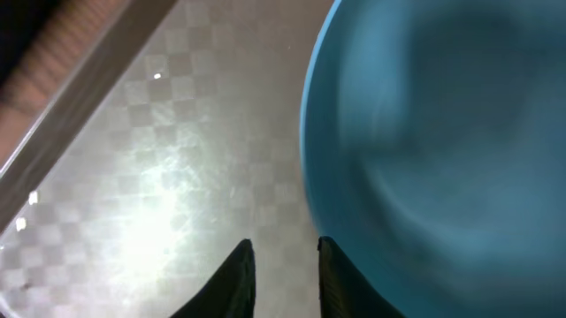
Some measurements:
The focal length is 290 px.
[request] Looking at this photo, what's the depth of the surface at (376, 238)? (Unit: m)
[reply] 0.108
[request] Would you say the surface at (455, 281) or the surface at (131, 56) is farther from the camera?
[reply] surface at (131, 56)
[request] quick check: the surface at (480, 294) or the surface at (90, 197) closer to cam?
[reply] surface at (480, 294)
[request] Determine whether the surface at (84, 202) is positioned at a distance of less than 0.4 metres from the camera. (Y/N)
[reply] Y.
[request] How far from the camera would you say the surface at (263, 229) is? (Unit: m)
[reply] 0.164
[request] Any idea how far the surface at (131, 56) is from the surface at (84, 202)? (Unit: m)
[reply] 0.087
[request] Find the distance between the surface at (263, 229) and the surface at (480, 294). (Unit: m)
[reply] 0.104
